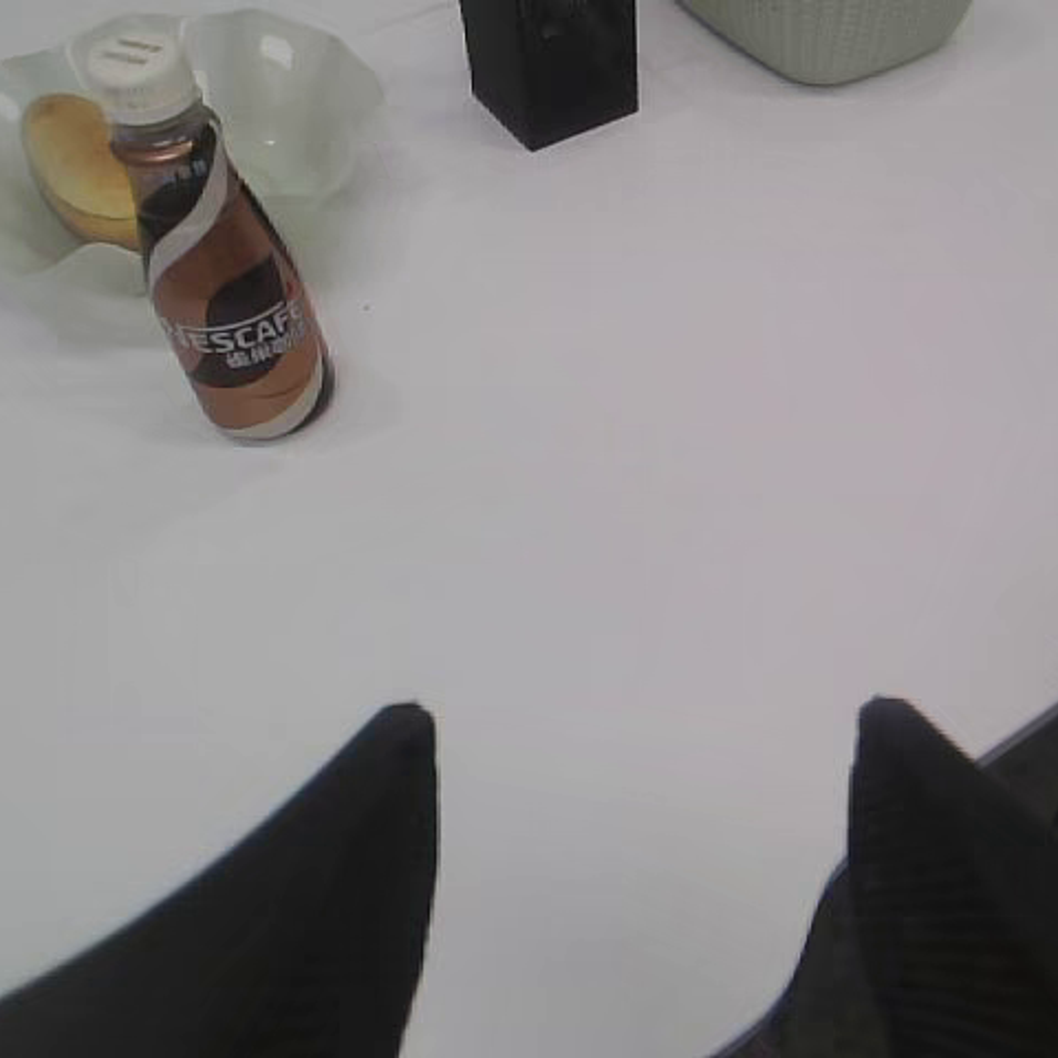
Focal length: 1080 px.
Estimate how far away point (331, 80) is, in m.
0.573
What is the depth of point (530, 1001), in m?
0.329
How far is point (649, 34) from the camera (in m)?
0.672
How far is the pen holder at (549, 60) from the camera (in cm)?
61.0
